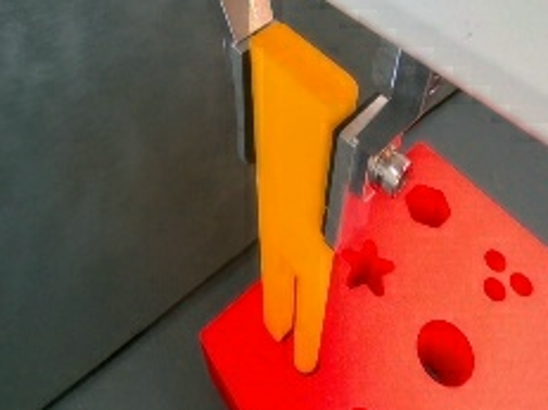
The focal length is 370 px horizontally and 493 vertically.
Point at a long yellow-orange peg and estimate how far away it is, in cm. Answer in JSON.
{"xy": [300, 95], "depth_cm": 11.2}
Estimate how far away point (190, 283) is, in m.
0.309
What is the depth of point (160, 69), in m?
0.285
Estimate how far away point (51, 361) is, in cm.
26.5
